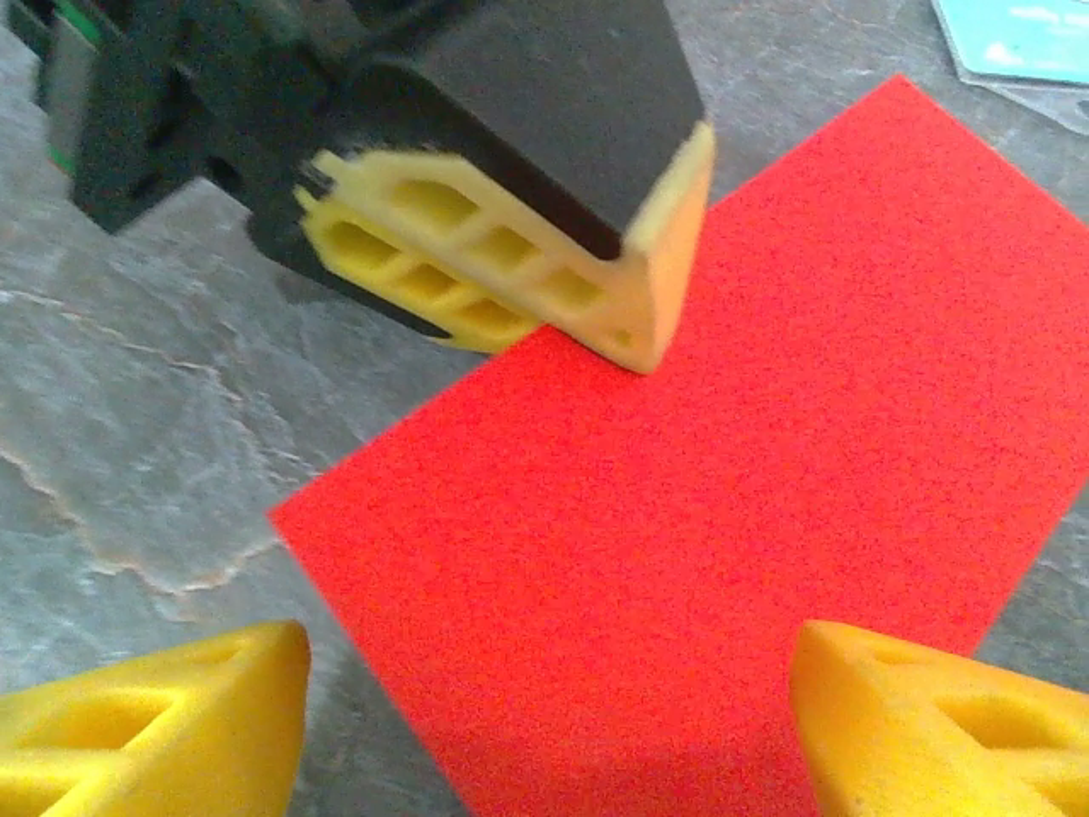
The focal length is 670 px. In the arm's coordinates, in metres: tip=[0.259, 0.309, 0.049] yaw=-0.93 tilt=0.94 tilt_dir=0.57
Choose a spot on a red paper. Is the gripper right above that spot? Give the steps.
Red paper: pixel (575, 562)
Where the gripper would land: (548, 660)
Gap right in the picture ≈ 0.004 m
Gap up in the picture ≈ 0.014 m
Picture right, in the arm's axes = (cos(yaw), sin(yaw)) = (cos(-0.93), sin(-0.93)) = (0.598, -0.802)
Picture up, in the arm's axes = (-sin(yaw), cos(yaw)) = (0.802, 0.598)
Move = gap right × picture right + gap up × picture up = 0.004 × (0.598, -0.802) + 0.014 × (0.802, 0.598) = (0.014, 0.005) m
Goal = tip + move = (0.259, 0.309) + (0.014, 0.005) = (0.273, 0.314) m
Distance to move = √(0.014² + 0.005²) = 0.015 m
Lined up (within 0.02 m)? 0.015 < 0.02, so yes
